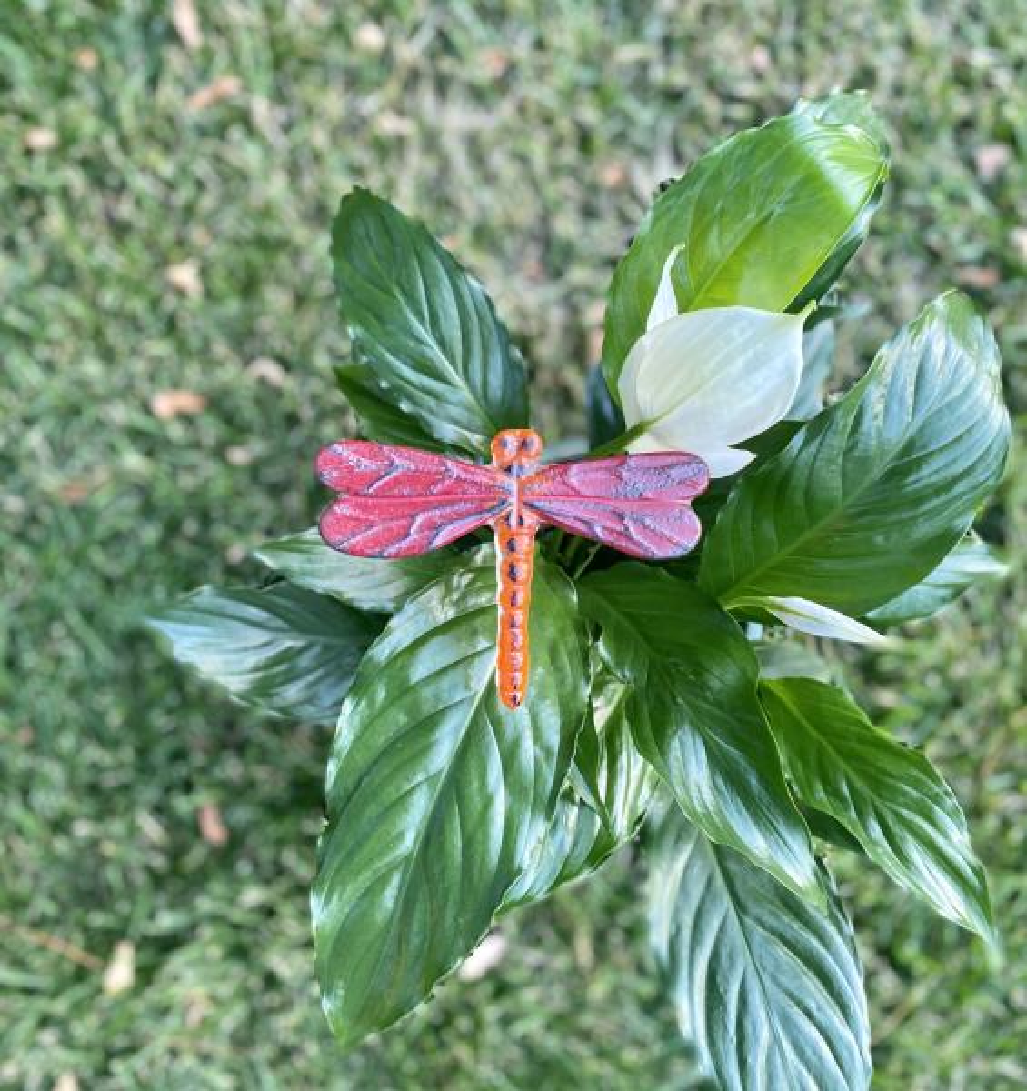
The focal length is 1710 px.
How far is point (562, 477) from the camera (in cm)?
58.3
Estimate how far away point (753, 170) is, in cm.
59.3
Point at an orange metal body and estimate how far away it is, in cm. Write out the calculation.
Pixel: (515, 562)
Edges: (511, 708), (518, 428)
Apparent size = sqrt((518 - 511)^2 + (708 - 428)^2) = 280 px
Real size ≈ 9.7 cm
Distance from the camera = focal length * real size / apparent size = 1710 * 9.7 / 280 = 59.2 cm
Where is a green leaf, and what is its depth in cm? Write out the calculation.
Pixel: (437, 790)
Edges: (346, 1044), (538, 560)
Apparent size = sqrt((538 - 346)^2 + (1044 - 560)^2) = 521 px
Real size ≈ 18.3 cm
Distance from the camera = focal length * real size / apparent size = 1710 * 18.3 / 521 = 60.1 cm
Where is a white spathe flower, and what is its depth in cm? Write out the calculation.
Pixel: (709, 379)
Edges: (626, 419), (800, 333)
Apparent size = sqrt((800 - 626)^2 + (419 - 333)^2) = 194 px
Real size ≈ 6.6 cm
Distance from the camera = focal length * real size / apparent size = 1710 * 6.6 / 194 = 58.2 cm
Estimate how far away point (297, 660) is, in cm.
73.7
